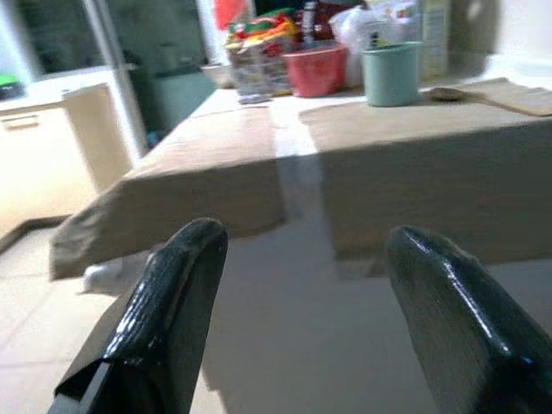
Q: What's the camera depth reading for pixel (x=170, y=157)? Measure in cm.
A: 42.3 cm
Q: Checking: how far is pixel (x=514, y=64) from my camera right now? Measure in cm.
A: 52.9 cm
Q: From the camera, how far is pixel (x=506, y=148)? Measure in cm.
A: 34.3 cm
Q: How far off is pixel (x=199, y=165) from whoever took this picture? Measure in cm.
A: 37.3 cm
